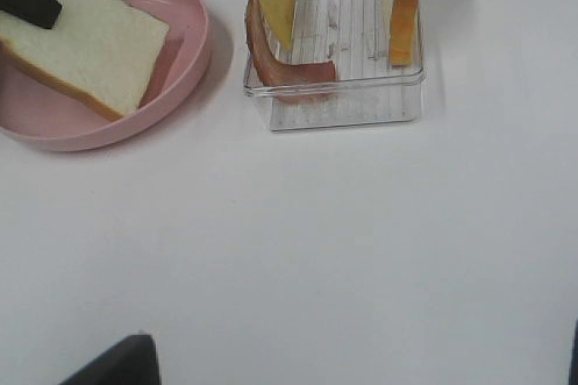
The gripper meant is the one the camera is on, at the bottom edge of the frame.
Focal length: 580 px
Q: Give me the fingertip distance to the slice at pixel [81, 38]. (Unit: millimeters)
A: Close to 432 mm.
